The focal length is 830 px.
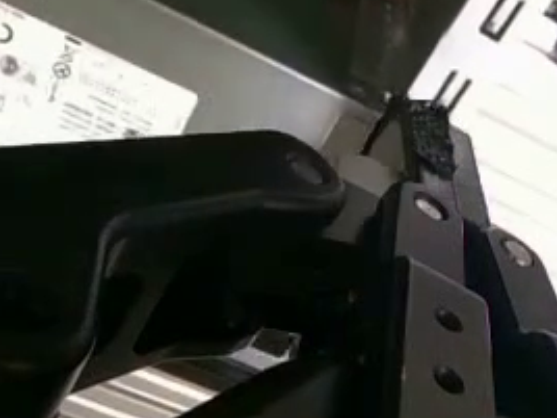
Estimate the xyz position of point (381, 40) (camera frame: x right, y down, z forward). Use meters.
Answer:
(0.032, -0.052, 0.250)

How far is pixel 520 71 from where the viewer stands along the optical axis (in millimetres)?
363

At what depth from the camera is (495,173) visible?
0.394 metres

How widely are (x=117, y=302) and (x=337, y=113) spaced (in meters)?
0.130

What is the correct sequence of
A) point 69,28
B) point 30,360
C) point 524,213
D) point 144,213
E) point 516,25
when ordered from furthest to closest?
1. point 524,213
2. point 69,28
3. point 516,25
4. point 144,213
5. point 30,360

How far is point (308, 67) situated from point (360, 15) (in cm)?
5.3

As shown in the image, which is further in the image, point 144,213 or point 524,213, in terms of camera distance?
point 524,213

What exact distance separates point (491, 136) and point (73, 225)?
325mm

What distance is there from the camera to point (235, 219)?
10.2 centimetres

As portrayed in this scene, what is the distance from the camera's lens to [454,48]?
18.5 centimetres

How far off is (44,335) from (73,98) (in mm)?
160

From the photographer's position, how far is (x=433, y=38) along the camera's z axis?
192 millimetres

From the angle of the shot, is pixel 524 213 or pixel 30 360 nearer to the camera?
pixel 30 360

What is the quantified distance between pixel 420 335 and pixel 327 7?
0.609 feet

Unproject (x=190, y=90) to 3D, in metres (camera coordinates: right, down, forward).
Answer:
(-0.022, -0.031, 0.217)

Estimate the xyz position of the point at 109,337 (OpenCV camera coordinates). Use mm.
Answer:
(-18, 14, 94)

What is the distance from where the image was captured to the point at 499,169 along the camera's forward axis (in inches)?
15.47

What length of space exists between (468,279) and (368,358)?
37 mm

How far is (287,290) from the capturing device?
11.0 centimetres

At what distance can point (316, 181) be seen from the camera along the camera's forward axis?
0.113 m

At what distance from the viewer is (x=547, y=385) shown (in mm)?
90

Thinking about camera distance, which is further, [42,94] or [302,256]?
[42,94]

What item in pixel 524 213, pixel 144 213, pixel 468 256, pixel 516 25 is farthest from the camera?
pixel 524 213
